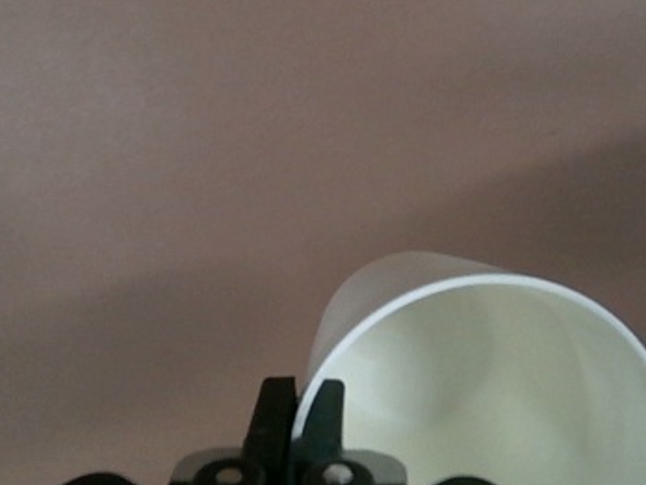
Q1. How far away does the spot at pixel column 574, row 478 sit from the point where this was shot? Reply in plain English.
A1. The camera is 18.3 centimeters from the spot at pixel column 574, row 478.

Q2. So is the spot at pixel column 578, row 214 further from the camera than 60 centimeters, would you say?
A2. No.

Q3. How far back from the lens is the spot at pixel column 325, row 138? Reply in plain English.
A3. Somewhere near 37.2 centimeters.

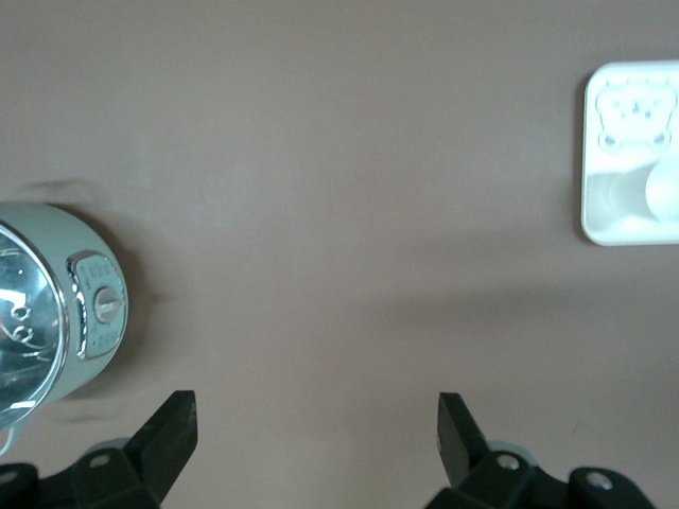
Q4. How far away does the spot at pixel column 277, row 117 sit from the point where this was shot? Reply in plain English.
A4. The camera is 52.0 centimeters from the spot at pixel column 277, row 117.

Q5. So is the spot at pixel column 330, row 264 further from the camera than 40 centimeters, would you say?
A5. Yes.

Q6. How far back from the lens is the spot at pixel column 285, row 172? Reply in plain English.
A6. Somewhere near 52.7 centimeters.

